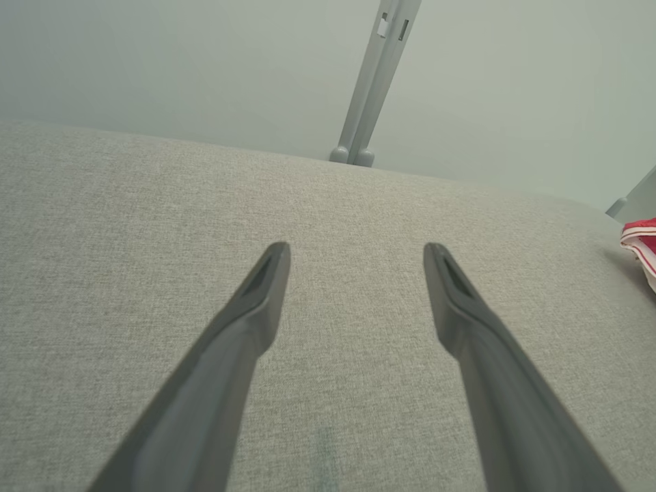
what depth is the grey post located at column 373, row 81 at Around 24.1 inches
How much farther away does the surface at column 568, row 230 sit than the surface at column 616, row 363? Around 6.4 inches
If I'm looking through this camera, how far away is the surface at column 397, row 449? Around 6.8 inches
The surface at column 594, row 315 vs the surface at column 605, row 276: is the first one nearer the camera? True or false? True
